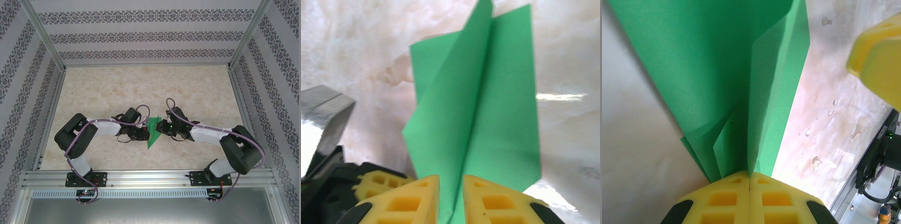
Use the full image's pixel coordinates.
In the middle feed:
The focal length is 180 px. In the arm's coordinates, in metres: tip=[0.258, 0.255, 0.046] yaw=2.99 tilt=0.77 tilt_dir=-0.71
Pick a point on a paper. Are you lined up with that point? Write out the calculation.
Paper: pixel (488, 116)
Going straight down, the gripper lands at: (486, 163)
Offset right in the image ≈ 0.001 m
Offset up in the image ≈ 0.032 m
Image right, in the arm's axes = (cos(yaw), sin(yaw)) = (cos(2.99), sin(2.99)) = (-0.989, 0.151)
Image up, in the arm's axes = (-sin(yaw), cos(yaw)) = (-0.151, -0.989)
Move = offset right × image right + offset up × image up = 0.001 × (-0.989, 0.151) + 0.032 × (-0.151, -0.989) = (-0.006, -0.031) m
Target = tip + move = (0.258, 0.255) + (-0.006, -0.031) = (0.252, 0.224) m
Length of the move = √((-0.006)² + (-0.031)²) = 0.032 m
Lined up (within 0.02 m)? 0.032 ≥ 0.02, so no
